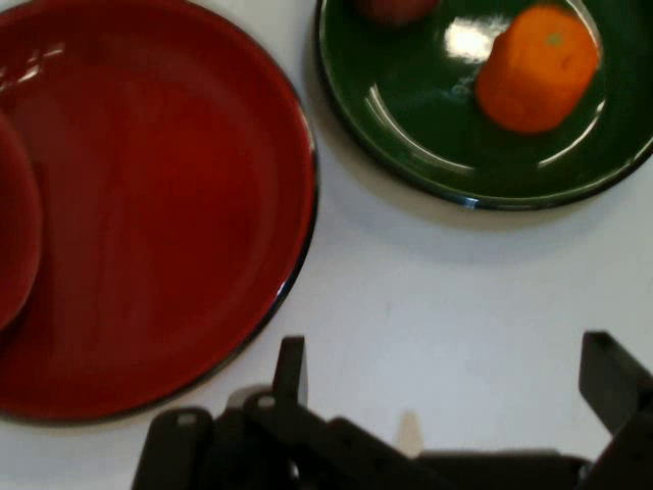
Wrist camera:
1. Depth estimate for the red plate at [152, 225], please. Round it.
0.36 metres
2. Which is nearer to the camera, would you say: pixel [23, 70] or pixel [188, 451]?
pixel [188, 451]
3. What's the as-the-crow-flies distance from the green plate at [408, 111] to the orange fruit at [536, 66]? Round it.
0.08 metres
